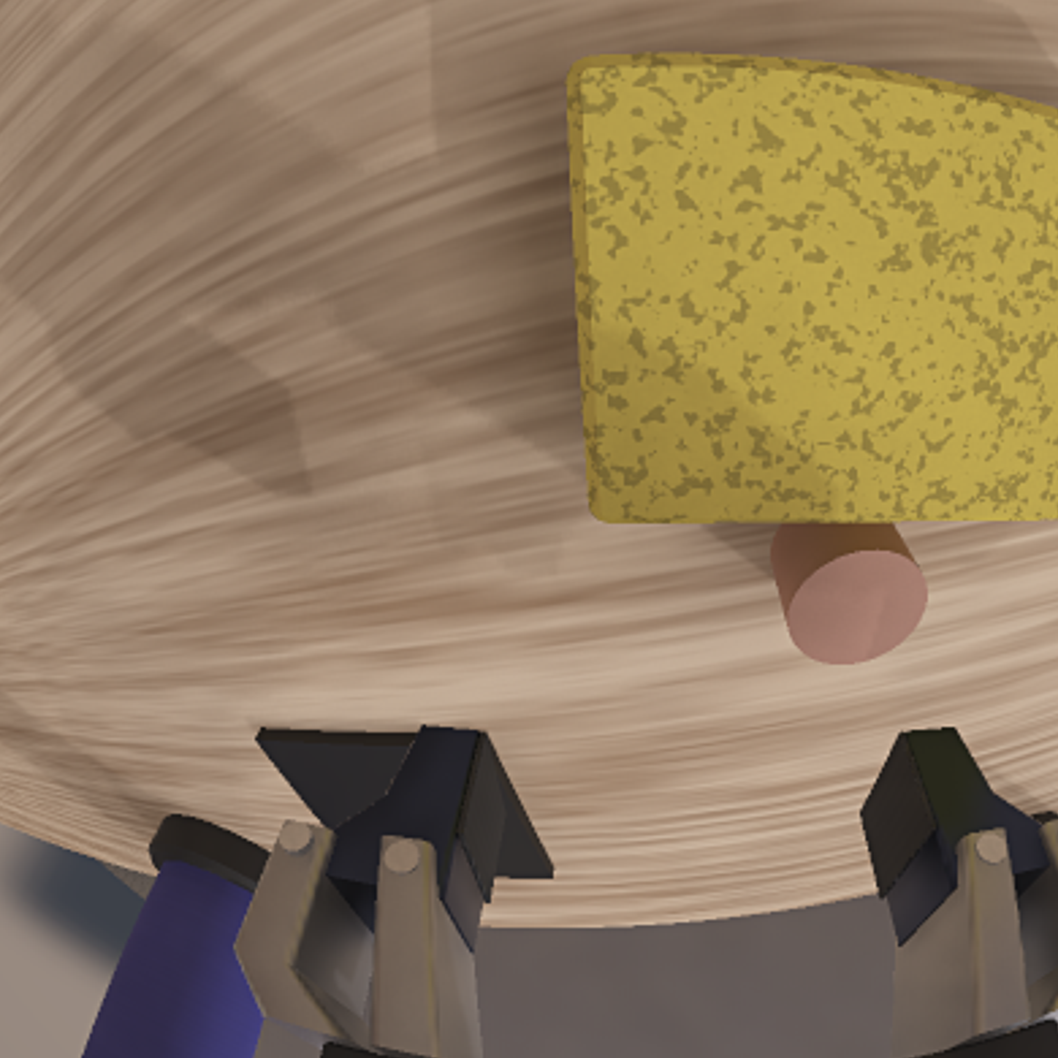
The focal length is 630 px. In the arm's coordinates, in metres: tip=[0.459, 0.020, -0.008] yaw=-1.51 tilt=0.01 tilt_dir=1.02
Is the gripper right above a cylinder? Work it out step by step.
Cylinder: at (847, 587)
Spot straight below the gripper: (682, 598)
Offset right in the image ~ 0.027 m
Offset up in the image ~ 0.019 m
Image right, in the arm's axes = (cos(yaw), sin(yaw)) = (cos(-1.51), sin(-1.51)) = (0.061, -0.998)
Image up, in the arm's axes = (-sin(yaw), cos(yaw)) = (0.998, 0.061)
Move = offset right * image right + offset up * image up = 0.027 * (0.061, -0.998) + 0.019 * (0.998, 0.061) = (0.021, -0.026) m
Goal = tip + move = (0.459, 0.020) + (0.021, -0.026) = (0.480, -0.006) m
Length of the move = sqrt(0.021**2 + (-0.026)**2) = 0.033 m
Lined up (within 0.02 m)? 0.033 >= 0.02, so no
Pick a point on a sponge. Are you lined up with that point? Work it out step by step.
Sponge: at (869, 294)
Spot straight below the gripper: (682, 598)
Offset right in the image ~ 0.018 m
Offset up in the image ~ 0.071 m
Image right, in the arm's axes = (cos(yaw), sin(yaw)) = (cos(-1.51), sin(-1.51)) = (0.061, -0.998)
Image up, in the arm's axes = (-sin(yaw), cos(yaw)) = (0.998, 0.061)
Move = offset right * image right + offset up * image up = 0.018 * (0.061, -0.998) + 0.071 * (0.998, 0.061) = (0.072, -0.014) m
Goal = tip + move = (0.459, 0.020) + (0.072, -0.014) = (0.531, 0.006) m
Length of the move = sqrt(0.072**2 + (-0.014)**2) = 0.073 m
Lined up (within 0.02 m)? 0.073 >= 0.02, so no
